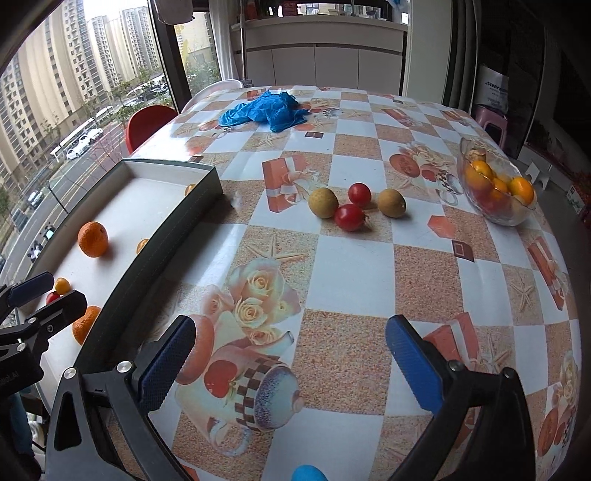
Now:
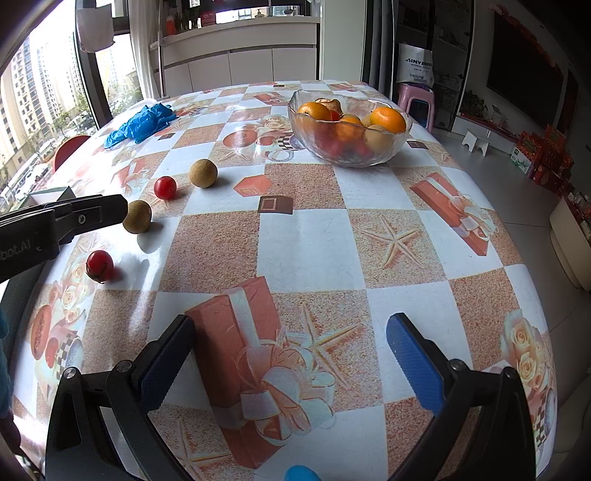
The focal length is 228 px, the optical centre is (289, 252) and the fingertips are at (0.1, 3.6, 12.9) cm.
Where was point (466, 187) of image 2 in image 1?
[555, 252]
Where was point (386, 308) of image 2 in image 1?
[520, 339]
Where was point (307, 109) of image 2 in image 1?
[481, 169]
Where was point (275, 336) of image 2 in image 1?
[476, 356]
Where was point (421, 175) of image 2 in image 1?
[532, 237]
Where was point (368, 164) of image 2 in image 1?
[508, 224]
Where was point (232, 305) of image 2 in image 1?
[453, 333]
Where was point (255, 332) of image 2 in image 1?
[467, 353]
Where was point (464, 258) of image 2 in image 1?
[552, 310]
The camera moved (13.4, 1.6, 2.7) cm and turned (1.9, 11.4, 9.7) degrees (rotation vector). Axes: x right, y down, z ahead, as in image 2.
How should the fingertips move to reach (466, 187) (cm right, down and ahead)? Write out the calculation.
In image 1: (555, 252)
Lens distortion: too large to triangulate
Depth by eye ≈ 17.9 cm
Right of the camera ≈ 18.6 cm
Down from the camera ≈ -6.9 cm
Offset = (right, down, depth) - fingertips = (18.6, -6.9, 17.9) - (0.1, 3.6, 12.9) = (18.5, -10.5, 5.0) cm
Is that point where the fingertips would close? no
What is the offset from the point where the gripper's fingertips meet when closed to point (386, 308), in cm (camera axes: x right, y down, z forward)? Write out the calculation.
In image 1: (520, 339)
Lens distortion: too large to triangulate
Depth by eye ≈ 11.8 cm
Right of the camera ≈ 5.5 cm
Down from the camera ≈ 3.2 cm
Offset = (right, down, depth) - fingertips = (5.5, 3.2, 11.8) - (0.1, 3.6, 12.9) = (5.4, -0.4, -1.1) cm
Is that point where the fingertips would close? no
